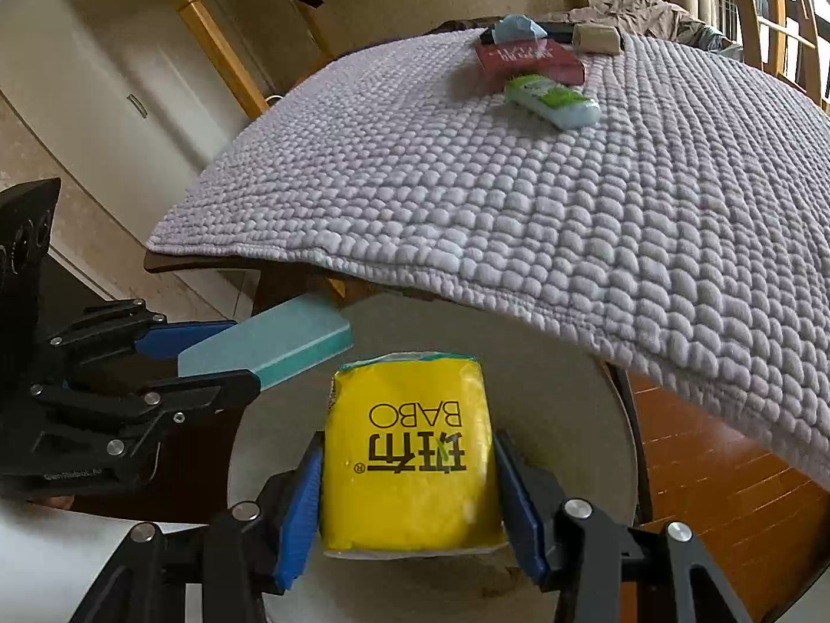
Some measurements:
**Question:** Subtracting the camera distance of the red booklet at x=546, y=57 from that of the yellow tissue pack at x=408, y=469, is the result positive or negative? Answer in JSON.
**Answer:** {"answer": "negative"}

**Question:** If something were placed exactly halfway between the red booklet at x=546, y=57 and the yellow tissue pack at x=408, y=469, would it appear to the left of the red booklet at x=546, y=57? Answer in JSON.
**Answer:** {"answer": "yes"}

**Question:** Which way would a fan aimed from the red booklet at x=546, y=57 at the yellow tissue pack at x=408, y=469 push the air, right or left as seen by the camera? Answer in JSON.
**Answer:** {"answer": "left"}

